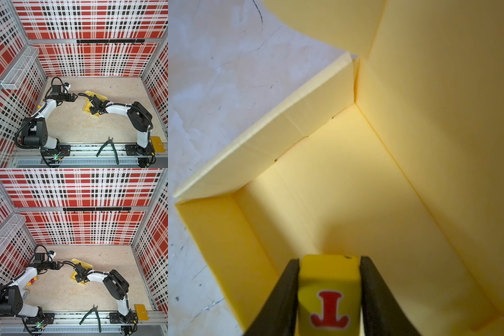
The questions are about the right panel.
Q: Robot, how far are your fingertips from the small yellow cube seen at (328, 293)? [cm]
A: That's about 1.4 centimetres.
